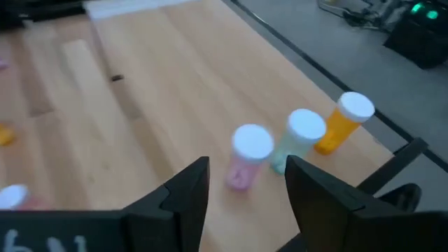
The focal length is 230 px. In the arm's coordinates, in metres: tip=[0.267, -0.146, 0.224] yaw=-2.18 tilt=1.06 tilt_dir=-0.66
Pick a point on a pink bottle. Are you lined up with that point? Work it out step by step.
Pink bottle: pixel (244, 157)
Going straight down, the gripper lands at: (230, 221)
Offset right in the image ≈ 0.003 m
Offset up in the image ≈ 0.022 m
Image right, in the arm's axes = (cos(yaw), sin(yaw)) = (cos(-2.18), sin(-2.18)) = (-0.572, -0.820)
Image up, in the arm's axes = (-sin(yaw), cos(yaw)) = (0.820, -0.572)
Move = offset right × image right + offset up × image up = 0.003 × (-0.572, -0.820) + 0.022 × (0.820, -0.572) = (0.016, -0.015) m
Goal = tip + move = (0.267, -0.146) + (0.016, -0.015) = (0.283, -0.161) m
Distance to move = √(0.016² + (-0.015)²) = 0.022 m
Lined up (within 0.02 m)? 0.022 ≥ 0.02, so no
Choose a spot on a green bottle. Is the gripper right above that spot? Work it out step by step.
Green bottle: pixel (297, 140)
Going straight down, the gripper lands at: (230, 221)
Offset right in the image ≈ 0.041 m
Offset up in the image ≈ 0.039 m
Image right, in the arm's axes = (cos(yaw), sin(yaw)) = (cos(-2.18), sin(-2.18)) = (-0.572, -0.820)
Image up, in the arm's axes = (-sin(yaw), cos(yaw)) = (0.820, -0.572)
Move = offset right × image right + offset up × image up = 0.041 × (-0.572, -0.820) + 0.039 × (0.820, -0.572) = (0.009, -0.056) m
Goal = tip + move = (0.267, -0.146) + (0.009, -0.056) = (0.276, -0.202) m
Distance to move = √(0.009² + (-0.056)²) = 0.057 m
Lined up (within 0.02 m)? 0.057 ≥ 0.02, so no
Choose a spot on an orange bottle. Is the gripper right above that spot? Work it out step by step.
Orange bottle: pixel (343, 122)
Going straight down, the gripper lands at: (230, 221)
Offset right in the image ≈ 0.088 m
Offset up in the image ≈ 0.065 m
Image right, in the arm's axes = (cos(yaw), sin(yaw)) = (cos(-2.18), sin(-2.18)) = (-0.572, -0.820)
Image up, in the arm's axes = (-sin(yaw), cos(yaw)) = (0.820, -0.572)
Move = offset right × image right + offset up × image up = 0.088 × (-0.572, -0.820) + 0.065 × (0.820, -0.572) = (0.003, -0.109) m
Goal = tip + move = (0.267, -0.146) + (0.003, -0.109) = (0.270, -0.255) m
Distance to move = √(0.003² + (-0.109)²) = 0.109 m
Lined up (within 0.02 m)? 0.109 ≥ 0.02, so no
